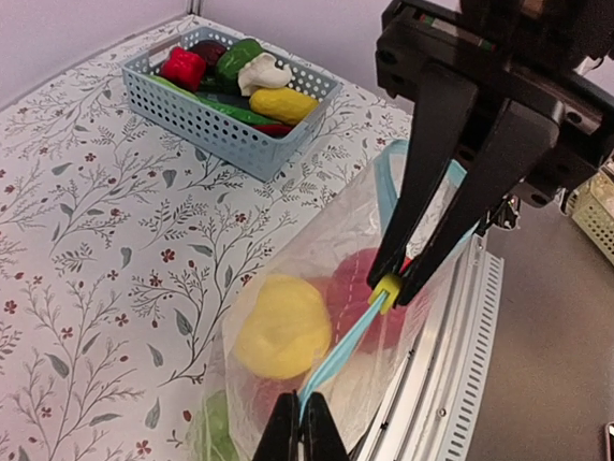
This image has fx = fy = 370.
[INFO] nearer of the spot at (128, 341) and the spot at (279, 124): the spot at (128, 341)
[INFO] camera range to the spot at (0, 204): 0.362 m
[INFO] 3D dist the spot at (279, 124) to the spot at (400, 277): 0.473 m
